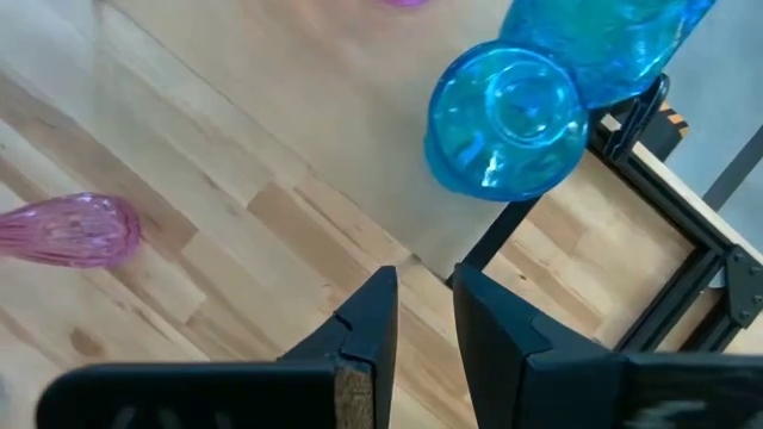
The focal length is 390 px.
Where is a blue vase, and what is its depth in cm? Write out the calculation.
Location: (507, 131)
Edges: (430, 104), (584, 143)
Apparent span = √((584 - 430)² + (143 - 104)²) = 159 px
True span ≈ 6.3 cm
Depth = focal length · true span / apparent span = 390 · 6.3 / 159 = 15.5 cm
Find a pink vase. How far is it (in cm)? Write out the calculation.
Location: (73, 230)
Edges: (69, 196), (69, 266)
Apparent span = 266 - 196 = 70 px
True span ≈ 5.8 cm
Depth = focal length · true span / apparent span = 390 · 5.8 / 70 = 32.3 cm
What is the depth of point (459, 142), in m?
0.16
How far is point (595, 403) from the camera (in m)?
0.04
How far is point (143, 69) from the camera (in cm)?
37.3
